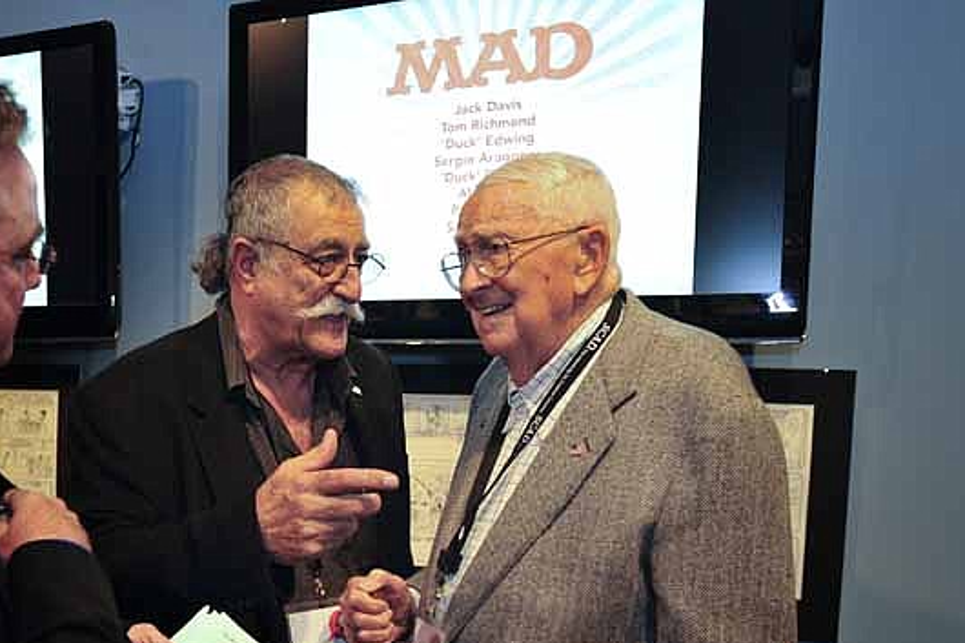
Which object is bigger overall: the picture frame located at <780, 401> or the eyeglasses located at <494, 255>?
The picture frame
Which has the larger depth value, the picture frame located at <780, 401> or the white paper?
The picture frame
